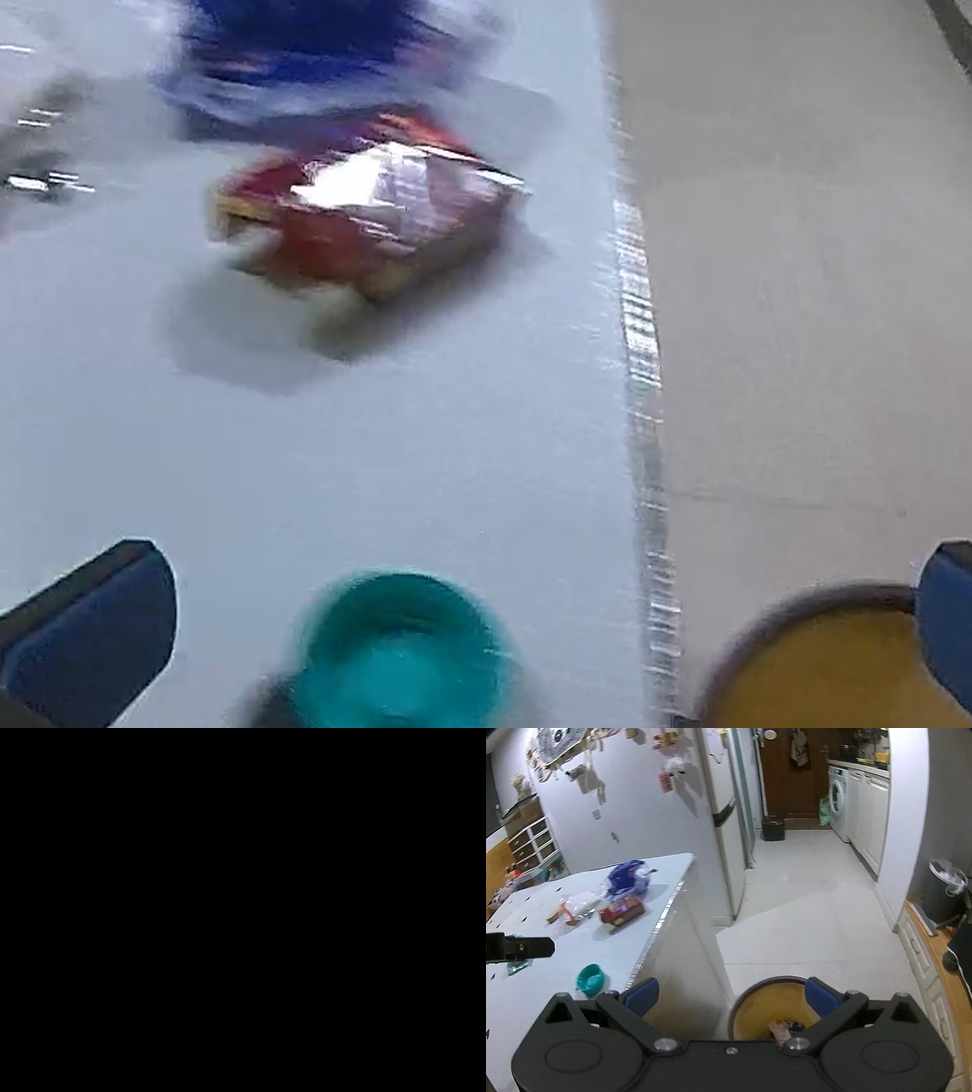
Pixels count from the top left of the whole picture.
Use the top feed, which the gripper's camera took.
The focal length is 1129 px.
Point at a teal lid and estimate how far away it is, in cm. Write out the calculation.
Location: (398, 677)
Edge pixels: (305, 629), (496, 725)
Size in pixels = sqrt((496 - 305)^2 + (725 - 629)^2) = 214 px
Physical size: about 4.9 cm
Depth = focal length * physical size / size in pixels = 1129 * 4.9 / 214 = 25.9 cm
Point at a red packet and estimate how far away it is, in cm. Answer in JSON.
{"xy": [367, 201], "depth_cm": 33.7}
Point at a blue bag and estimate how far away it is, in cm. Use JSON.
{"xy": [317, 14], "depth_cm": 40.1}
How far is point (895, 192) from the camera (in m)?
1.780
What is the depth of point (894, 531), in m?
1.286
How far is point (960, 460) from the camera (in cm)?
139.3
